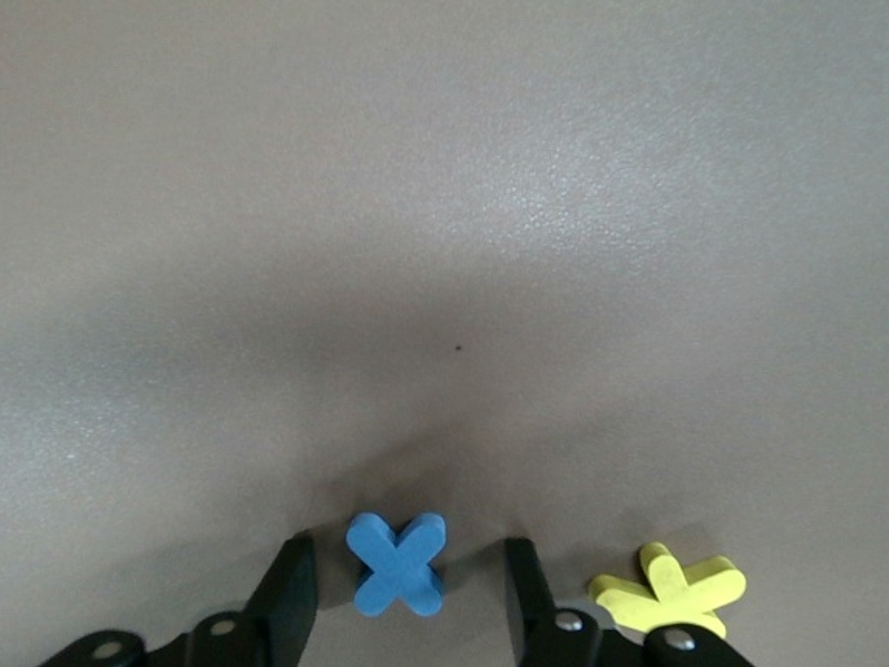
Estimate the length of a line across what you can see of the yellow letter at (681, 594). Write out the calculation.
True size ≈ 3.1 cm
Edge pixels: (599, 575), (728, 605)
Apparent size = sqrt((728 - 599)^2 + (605 - 575)^2) = 132 px
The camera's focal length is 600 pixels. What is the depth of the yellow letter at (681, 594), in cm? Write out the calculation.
Depth = focal length * true size / apparent size = 600 * 3.1 / 132 = 14.1 cm
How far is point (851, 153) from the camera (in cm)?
13.8
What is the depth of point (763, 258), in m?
0.14
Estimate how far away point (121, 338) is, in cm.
14.6
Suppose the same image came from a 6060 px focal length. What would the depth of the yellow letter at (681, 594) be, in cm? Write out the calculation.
Depth = focal length * true size / apparent size = 6060 * 3.1 / 132 = 142.3 cm
